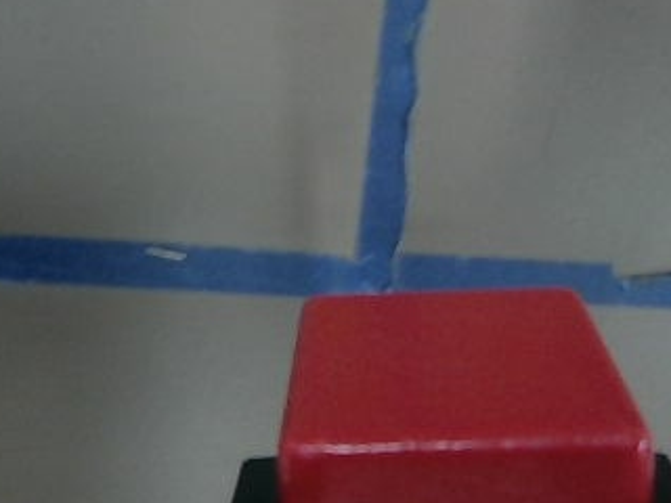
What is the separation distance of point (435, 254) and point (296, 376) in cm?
7.2

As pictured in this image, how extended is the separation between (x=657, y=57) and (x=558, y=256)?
4.8 cm

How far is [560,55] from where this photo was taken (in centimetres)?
20.1

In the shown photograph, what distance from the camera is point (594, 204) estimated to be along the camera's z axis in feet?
0.690

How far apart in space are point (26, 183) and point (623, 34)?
0.127 meters

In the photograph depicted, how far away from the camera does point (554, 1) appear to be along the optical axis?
0.648 ft

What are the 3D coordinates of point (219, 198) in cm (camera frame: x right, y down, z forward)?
(-2.4, -1.1, 20.0)

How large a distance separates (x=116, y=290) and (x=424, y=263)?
64 millimetres

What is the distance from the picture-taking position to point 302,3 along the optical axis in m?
0.191

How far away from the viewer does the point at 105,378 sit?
8.15 inches

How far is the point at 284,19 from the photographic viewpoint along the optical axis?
7.55 inches

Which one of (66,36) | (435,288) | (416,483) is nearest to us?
(416,483)

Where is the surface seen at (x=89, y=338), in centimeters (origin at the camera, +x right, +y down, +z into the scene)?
(-5.0, 1.8, 20.4)

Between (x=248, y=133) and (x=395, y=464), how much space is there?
0.091 meters

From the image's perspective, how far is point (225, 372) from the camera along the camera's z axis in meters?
0.210

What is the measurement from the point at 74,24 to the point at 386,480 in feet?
0.363

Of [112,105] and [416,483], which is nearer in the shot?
[416,483]

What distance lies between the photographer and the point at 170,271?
0.203 meters

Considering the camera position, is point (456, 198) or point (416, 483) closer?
point (416, 483)

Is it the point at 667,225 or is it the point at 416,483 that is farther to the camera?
the point at 667,225

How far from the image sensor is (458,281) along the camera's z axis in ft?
0.693

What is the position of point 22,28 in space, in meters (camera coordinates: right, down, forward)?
(-0.060, -0.043, 0.186)

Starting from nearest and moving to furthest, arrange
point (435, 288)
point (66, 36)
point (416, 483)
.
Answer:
1. point (416, 483)
2. point (66, 36)
3. point (435, 288)
